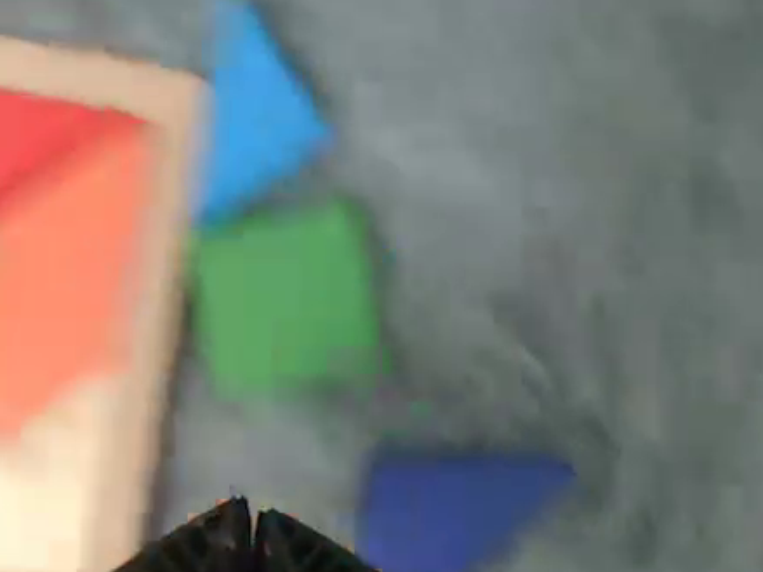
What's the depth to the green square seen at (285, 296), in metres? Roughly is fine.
0.16 metres

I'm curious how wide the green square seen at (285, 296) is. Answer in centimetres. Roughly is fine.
4 centimetres

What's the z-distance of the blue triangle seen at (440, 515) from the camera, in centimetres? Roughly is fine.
17 centimetres

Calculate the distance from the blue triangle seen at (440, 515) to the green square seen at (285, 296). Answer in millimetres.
59 millimetres

